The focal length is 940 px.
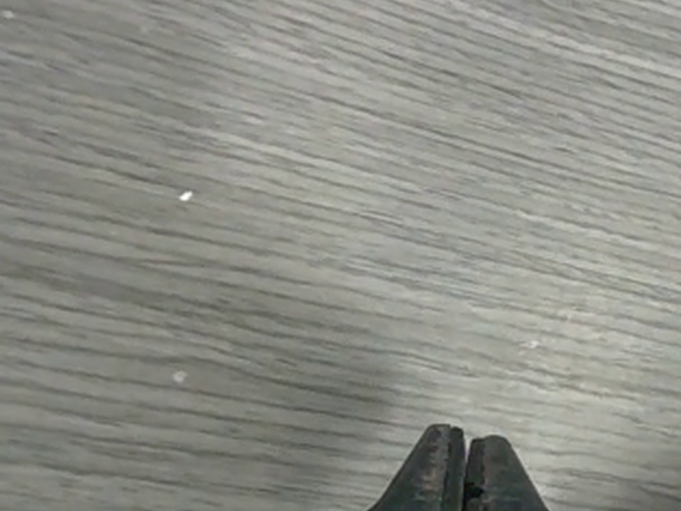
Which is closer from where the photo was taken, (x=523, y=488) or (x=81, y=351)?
(x=523, y=488)

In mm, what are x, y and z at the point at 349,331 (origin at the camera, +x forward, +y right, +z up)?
(166, 2, -14)

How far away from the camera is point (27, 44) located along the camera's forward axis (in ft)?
0.504

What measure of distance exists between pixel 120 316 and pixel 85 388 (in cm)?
1.3

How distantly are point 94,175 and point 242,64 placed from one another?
3.0cm

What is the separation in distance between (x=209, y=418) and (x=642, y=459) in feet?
0.279

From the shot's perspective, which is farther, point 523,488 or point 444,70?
point 444,70

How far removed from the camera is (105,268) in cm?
15.8

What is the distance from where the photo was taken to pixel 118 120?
0.157 metres

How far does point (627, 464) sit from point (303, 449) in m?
0.065

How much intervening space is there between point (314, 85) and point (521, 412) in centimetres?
7.0

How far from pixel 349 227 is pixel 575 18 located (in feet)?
0.184

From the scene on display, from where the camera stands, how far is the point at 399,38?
0.540 feet

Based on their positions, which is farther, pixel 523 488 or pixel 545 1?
pixel 545 1

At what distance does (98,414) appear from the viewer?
0.159 metres

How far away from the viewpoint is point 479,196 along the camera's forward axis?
0.555ft

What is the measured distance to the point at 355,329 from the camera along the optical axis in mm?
167

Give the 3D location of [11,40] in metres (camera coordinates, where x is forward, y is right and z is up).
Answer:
(0.153, -0.049, 0.032)

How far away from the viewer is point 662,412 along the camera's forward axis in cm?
18.0

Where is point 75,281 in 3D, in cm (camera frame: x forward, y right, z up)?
(15.7, -4.1, -0.5)

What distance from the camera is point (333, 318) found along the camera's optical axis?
166 millimetres
